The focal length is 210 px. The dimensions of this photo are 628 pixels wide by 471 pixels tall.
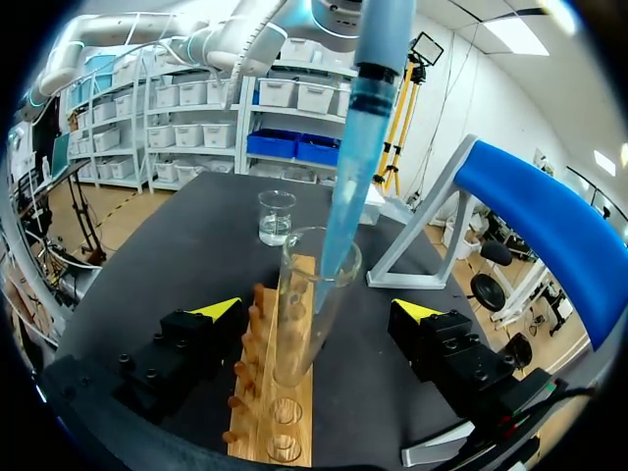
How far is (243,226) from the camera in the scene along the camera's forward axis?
40.0 centimetres

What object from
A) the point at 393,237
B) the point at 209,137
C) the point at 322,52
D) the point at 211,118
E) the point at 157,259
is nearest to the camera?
the point at 157,259

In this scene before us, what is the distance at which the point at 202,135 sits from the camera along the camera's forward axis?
165.7 cm

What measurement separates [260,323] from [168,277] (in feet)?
0.57

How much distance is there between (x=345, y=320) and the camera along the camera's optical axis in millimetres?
264

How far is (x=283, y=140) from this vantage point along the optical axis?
5.066 ft

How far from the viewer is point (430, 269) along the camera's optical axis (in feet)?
1.28

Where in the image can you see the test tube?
(303,324)

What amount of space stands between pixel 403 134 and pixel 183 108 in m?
2.08

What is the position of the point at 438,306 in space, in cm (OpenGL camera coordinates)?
(21.1, -13.6, -30.2)

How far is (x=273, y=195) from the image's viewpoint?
363mm

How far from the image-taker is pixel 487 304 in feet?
2.84

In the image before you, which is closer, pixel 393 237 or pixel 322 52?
pixel 393 237

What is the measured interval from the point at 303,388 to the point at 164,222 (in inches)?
16.52

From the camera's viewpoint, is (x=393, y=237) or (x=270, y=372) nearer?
(x=270, y=372)

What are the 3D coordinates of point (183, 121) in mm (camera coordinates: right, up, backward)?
(-1547, 1249, -1777)

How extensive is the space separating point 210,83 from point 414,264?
1957 mm

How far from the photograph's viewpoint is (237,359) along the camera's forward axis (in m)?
0.19
